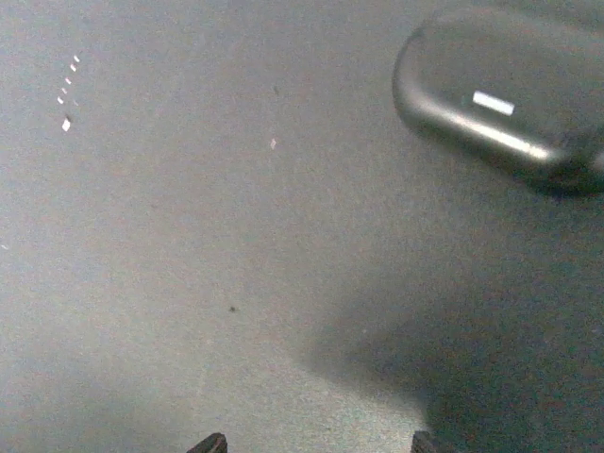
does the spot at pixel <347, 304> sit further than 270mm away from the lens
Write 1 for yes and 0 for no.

0

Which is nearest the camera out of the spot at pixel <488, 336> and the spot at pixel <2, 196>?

spot at pixel <488, 336>

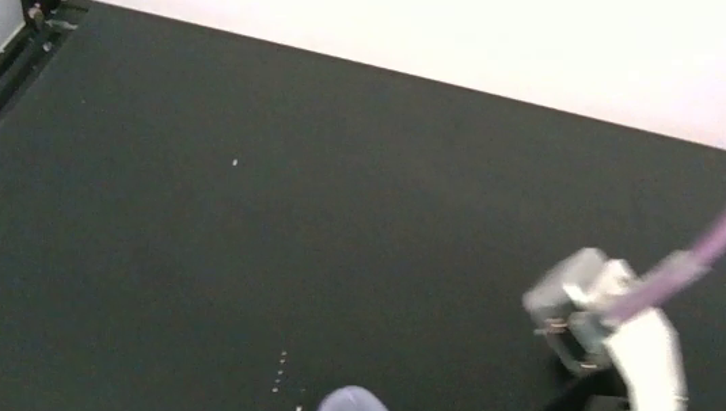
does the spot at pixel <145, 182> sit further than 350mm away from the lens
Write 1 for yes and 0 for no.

1

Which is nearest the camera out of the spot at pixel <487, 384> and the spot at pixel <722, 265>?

spot at pixel <487, 384>

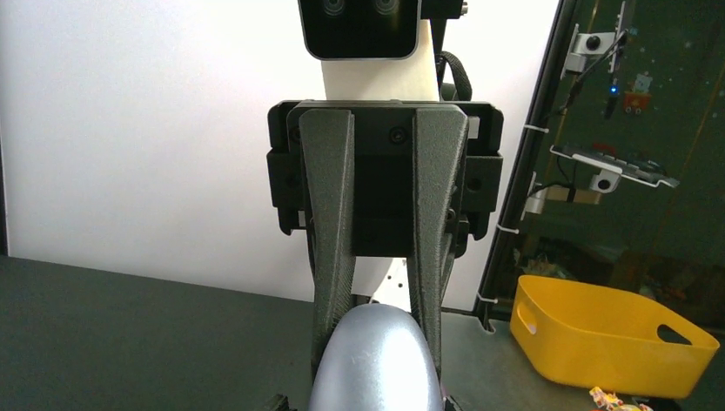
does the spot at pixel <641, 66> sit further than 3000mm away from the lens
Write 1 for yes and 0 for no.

0

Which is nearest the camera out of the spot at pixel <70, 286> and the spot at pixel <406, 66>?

spot at pixel <406, 66>

